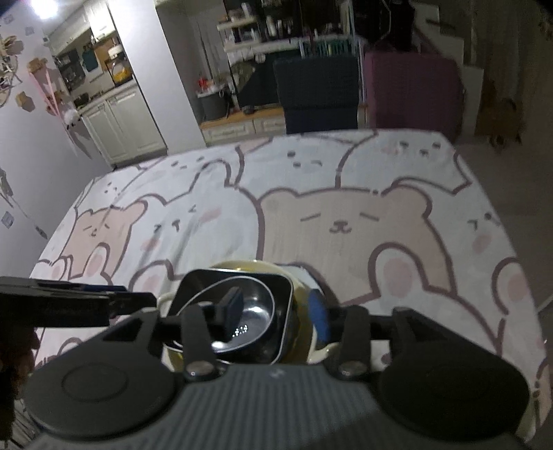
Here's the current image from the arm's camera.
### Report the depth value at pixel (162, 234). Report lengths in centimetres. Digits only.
48.9

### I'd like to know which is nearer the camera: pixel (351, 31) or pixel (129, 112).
pixel (351, 31)

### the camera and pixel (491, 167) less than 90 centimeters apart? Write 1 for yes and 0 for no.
0

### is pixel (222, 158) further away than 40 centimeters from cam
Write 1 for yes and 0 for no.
1

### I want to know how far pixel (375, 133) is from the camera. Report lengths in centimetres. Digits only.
58.1

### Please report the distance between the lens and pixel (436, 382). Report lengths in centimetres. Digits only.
4.5

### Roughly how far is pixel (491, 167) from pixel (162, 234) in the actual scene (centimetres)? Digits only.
221.6

